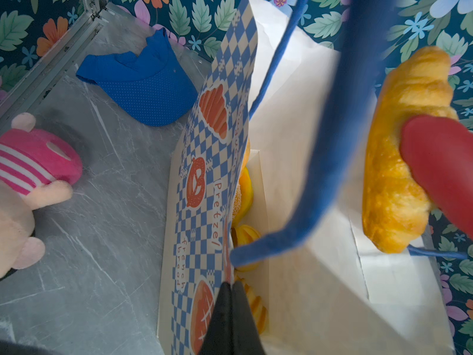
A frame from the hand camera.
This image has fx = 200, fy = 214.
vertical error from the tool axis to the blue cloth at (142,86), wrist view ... Up 7 centimeters.
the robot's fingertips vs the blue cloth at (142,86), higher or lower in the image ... Lower.
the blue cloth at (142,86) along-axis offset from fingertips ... 34 centimeters.
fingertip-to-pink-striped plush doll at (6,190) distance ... 28 centimeters.
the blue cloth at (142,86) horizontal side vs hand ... Left.
